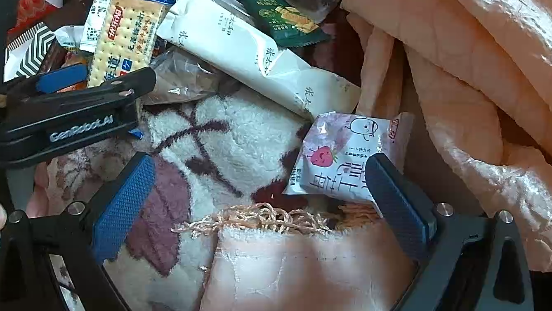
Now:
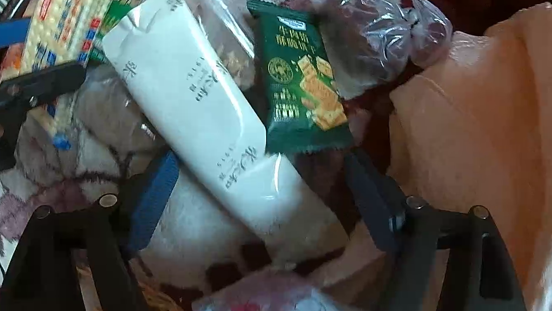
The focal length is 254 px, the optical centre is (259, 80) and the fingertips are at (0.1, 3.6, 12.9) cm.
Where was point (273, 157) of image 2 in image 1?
[285, 50]
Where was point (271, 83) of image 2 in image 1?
[264, 19]
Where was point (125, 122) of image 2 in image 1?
[188, 78]
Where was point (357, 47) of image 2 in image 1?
out of view
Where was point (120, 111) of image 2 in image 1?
[182, 68]
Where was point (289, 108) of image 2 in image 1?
[281, 26]
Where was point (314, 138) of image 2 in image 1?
[304, 38]
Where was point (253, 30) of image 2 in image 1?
[242, 4]
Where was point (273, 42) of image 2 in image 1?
[256, 4]
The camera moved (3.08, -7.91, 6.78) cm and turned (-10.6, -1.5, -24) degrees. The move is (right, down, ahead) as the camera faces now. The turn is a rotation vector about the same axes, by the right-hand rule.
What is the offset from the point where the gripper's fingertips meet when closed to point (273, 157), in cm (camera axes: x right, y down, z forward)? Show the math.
Match in image 1: (285, 50)
Lens distortion: small
Corrected for the turn = (285, 50) rotated by (10.6, 1.5, 24) degrees = (313, 17)
Disparity in y = 17 − 157 = -140 px
Pixels from centre = 17 − 80 = -63 px
Depth = (focal length × move down − pixels from centre × move ahead) ÷ disparity = (254 × (-7.91) − (-63) × 6.78) ÷ (-140) = (-2009.14 − (-427.14)) ÷ (-140) = -1582 ÷ (-140) = 11.3 cm
Right of the camera ≈ 0.6 cm
Down from the camera ≈ 3.6 cm
Offset = (right, down, depth) − fingertips = (0.6, 3.6, 11.3) − (0.1, 3.6, 12.9) = (0.5, 0.0, -1.6) cm
Between the fingers? yes
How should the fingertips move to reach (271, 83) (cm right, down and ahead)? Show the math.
Match in image 1: (264, 19)
Lens distortion: small
Corrected for the turn = (264, 19) rotated by (10.6, 1.5, 24) degrees = (307, -23)
Disparity in y = -23 − 83 = -106 px
Pixels from centre = -23 − 80 = -103 px
Depth = (focal length × move down − pixels from centre × move ahead) ÷ disparity = (254 × (-7.91) − (-103) × 6.78) ÷ (-106) = (-2009.14 − (-698.34)) ÷ (-106) = -1310.8 ÷ (-106) = 12.4 cm
Right of the camera = (x − centre x) × depth ÷ focal length = (271 − 259) × 12.4 ÷ 254 = 0.6 cm
Down from the camera = (y − centre y) × depth ÷ focal length = (83 − 80) × 12.4 ÷ 254 = 0.1 cm
Offset = (right, down, depth) − fingertips = (0.6, 0.1, 12.4) − (0.1, 3.6, 12.9) = (0.5, -3.5, -0.5) cm
Between the fingers? no
